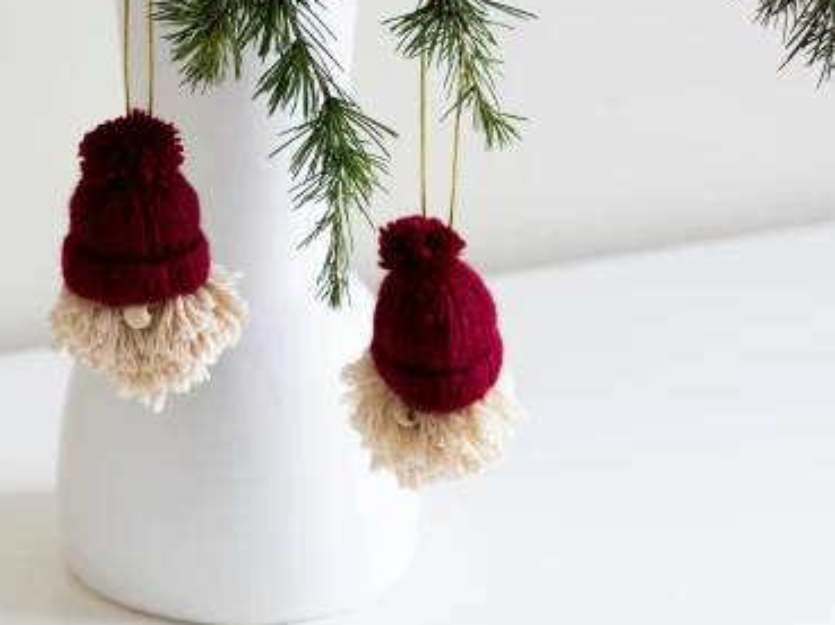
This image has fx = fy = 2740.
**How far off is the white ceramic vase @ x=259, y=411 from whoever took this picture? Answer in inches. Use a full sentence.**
From where the picture was taken, the white ceramic vase @ x=259, y=411 is about 40.7 in away.

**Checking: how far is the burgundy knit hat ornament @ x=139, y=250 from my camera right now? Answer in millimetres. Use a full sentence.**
From the lens, the burgundy knit hat ornament @ x=139, y=250 is about 920 mm away.

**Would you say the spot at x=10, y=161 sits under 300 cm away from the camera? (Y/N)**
Y

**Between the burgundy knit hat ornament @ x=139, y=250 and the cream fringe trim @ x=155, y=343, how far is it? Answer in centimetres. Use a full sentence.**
The 3D distance between the cream fringe trim @ x=155, y=343 and the burgundy knit hat ornament @ x=139, y=250 comes to 3.3 cm.

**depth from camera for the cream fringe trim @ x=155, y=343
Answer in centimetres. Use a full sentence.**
The z-distance from the camera to the cream fringe trim @ x=155, y=343 is 92.7 cm.

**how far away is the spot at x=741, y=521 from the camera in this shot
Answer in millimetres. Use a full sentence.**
From the viewpoint of this photo, the spot at x=741, y=521 is 1142 mm away.

